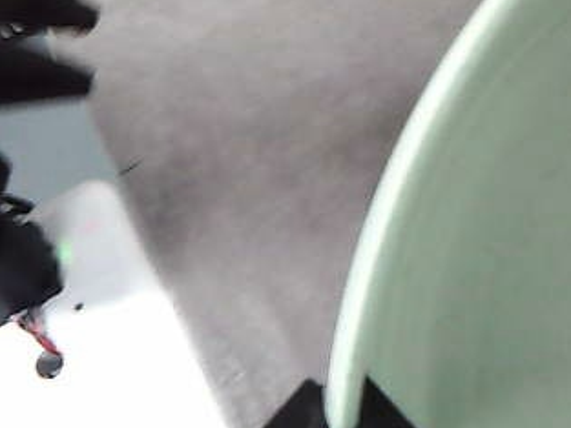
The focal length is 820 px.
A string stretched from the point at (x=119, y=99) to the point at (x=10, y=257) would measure 0.151 m.
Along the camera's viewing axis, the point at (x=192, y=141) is 0.548 m out.
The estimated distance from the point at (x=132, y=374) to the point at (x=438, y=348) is 0.377 m.
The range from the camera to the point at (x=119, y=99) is 0.582 m.
